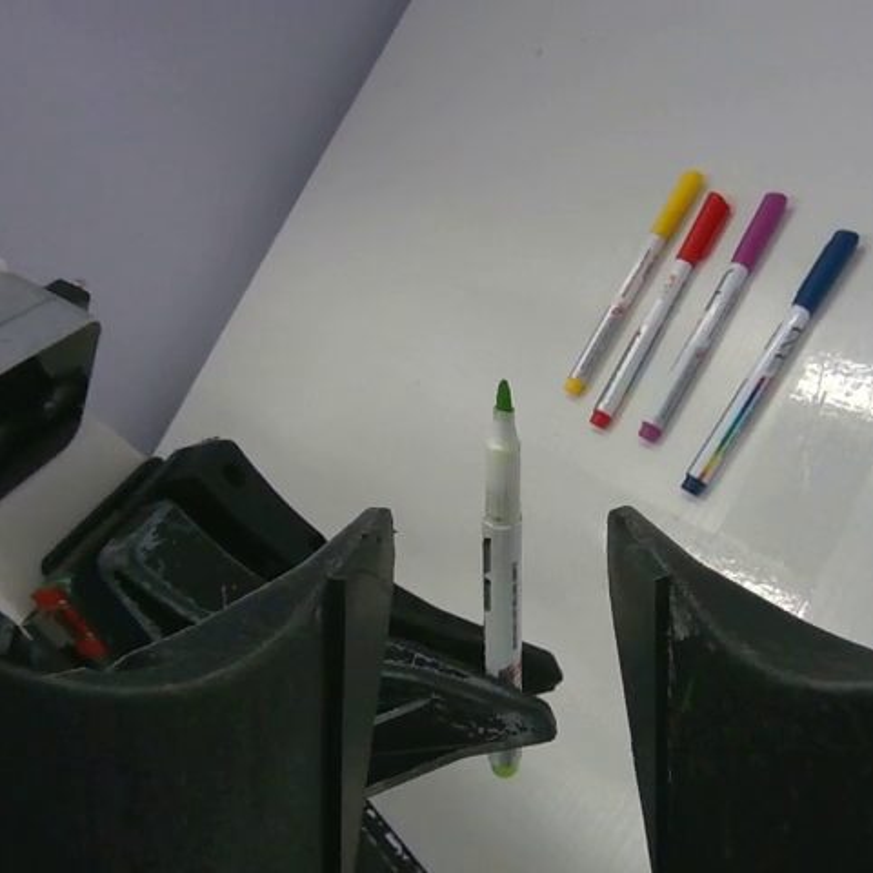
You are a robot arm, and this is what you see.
Which gripper side, left or right, should face the purple cap at (757, 235) for a sideways push, as the camera sees it?

right

Would a coin placed midway between the yellow cap at (688, 186) and the blue cap at (830, 264) be on the right of the blue cap at (830, 264) in the photo?

no

From the camera's view, can you rule out the yellow cap at (688, 186) being to the left of the blue cap at (830, 264)?

no

If the camera pans left, will the purple cap at (757, 235) drift toward the middle of the frame?

no

